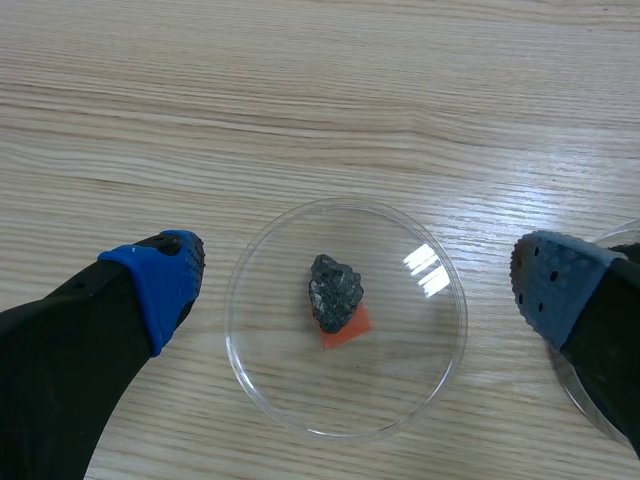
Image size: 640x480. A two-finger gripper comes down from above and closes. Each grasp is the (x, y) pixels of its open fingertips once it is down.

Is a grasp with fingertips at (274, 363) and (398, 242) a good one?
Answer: Yes

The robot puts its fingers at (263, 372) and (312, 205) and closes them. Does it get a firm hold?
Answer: No

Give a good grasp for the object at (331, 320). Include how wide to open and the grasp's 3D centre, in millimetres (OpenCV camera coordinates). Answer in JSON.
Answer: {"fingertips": [[284, 309], [388, 284]], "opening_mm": 43, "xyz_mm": [5, 20, 159]}

